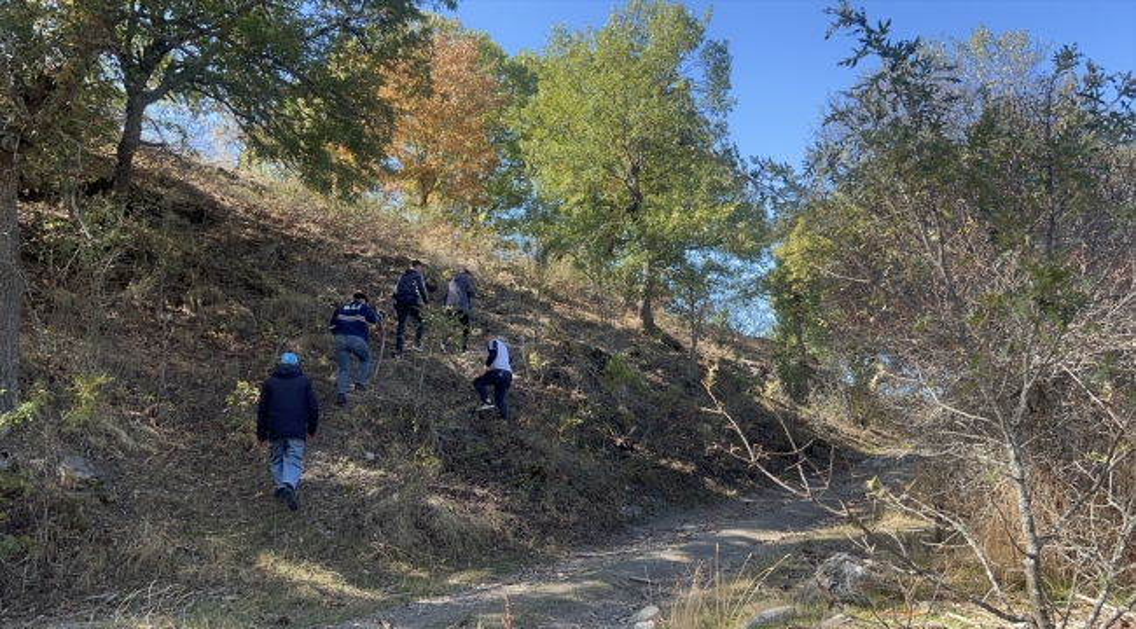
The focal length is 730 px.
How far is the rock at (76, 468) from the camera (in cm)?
724.6
